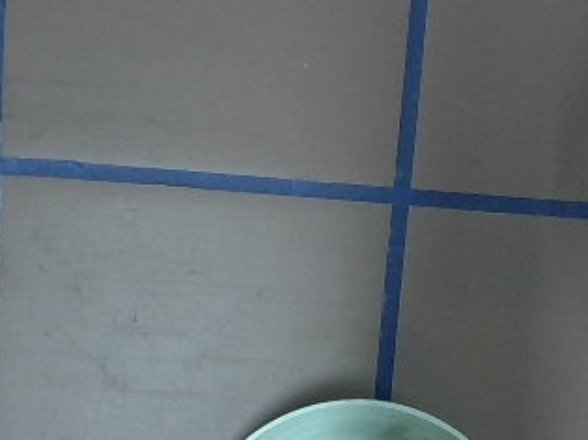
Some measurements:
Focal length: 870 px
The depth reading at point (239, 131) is 0.51 m.
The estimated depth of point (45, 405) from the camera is 0.53 m.
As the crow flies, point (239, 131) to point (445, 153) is 0.12 m.
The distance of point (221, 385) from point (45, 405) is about 0.11 m.
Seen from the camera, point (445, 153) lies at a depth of 0.51 m.
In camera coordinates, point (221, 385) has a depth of 0.53 m.
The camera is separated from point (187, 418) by 0.53 m.
